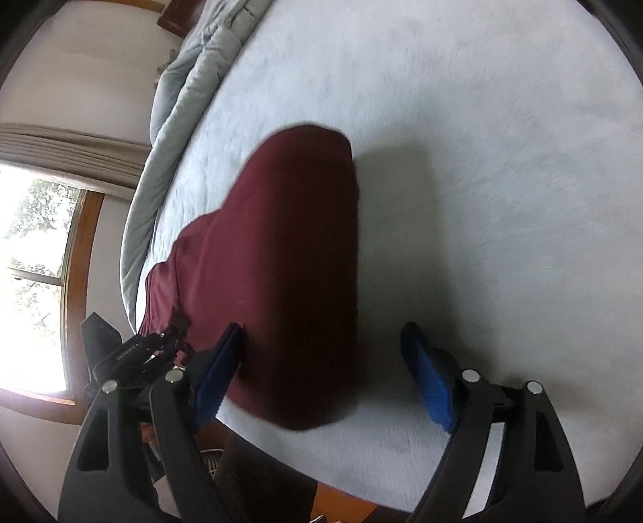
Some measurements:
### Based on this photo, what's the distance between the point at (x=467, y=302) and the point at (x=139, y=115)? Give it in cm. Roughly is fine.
209 centimeters

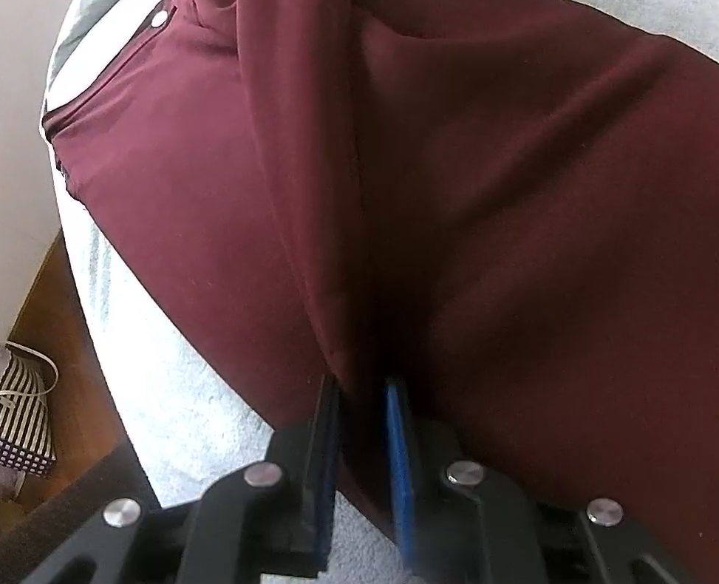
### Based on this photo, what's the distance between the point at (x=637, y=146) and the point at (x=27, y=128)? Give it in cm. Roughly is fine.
141 centimeters

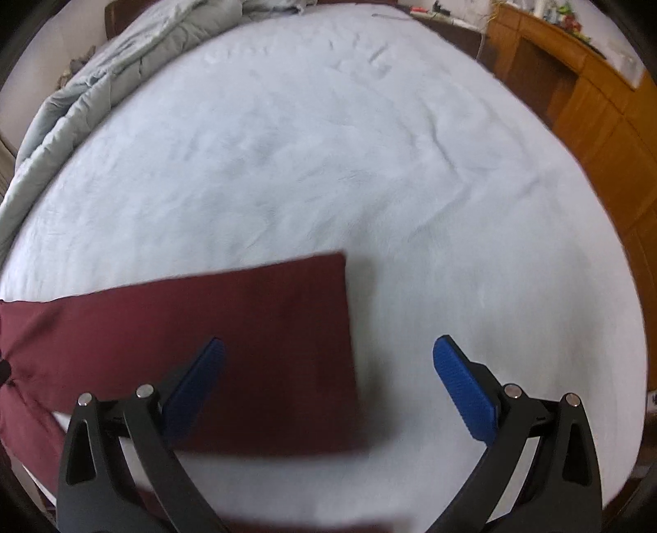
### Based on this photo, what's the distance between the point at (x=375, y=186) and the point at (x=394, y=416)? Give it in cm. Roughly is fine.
18 centimeters

